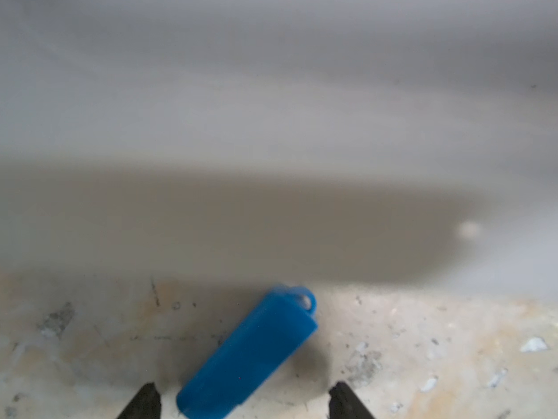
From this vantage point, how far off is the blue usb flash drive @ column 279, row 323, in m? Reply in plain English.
The camera is 0.088 m from the blue usb flash drive.
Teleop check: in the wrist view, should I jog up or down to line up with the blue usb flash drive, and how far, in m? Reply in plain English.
Offset is 0.025 m up.
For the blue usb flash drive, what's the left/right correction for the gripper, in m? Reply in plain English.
My estimate is 0.007 m right.
